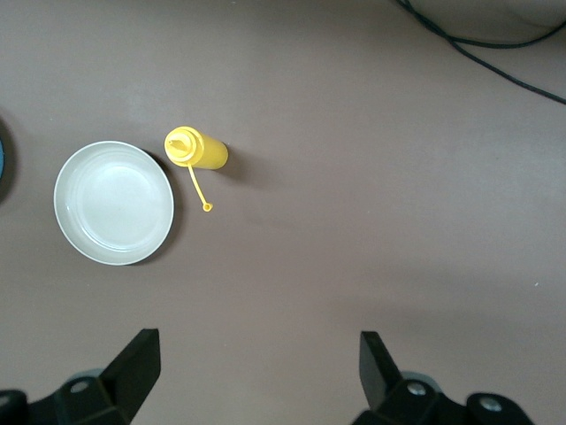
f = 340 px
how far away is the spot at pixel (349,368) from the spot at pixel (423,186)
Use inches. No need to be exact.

13 inches

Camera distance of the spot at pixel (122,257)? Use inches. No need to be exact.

22 inches

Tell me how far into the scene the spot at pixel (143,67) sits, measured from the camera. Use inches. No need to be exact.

21 inches

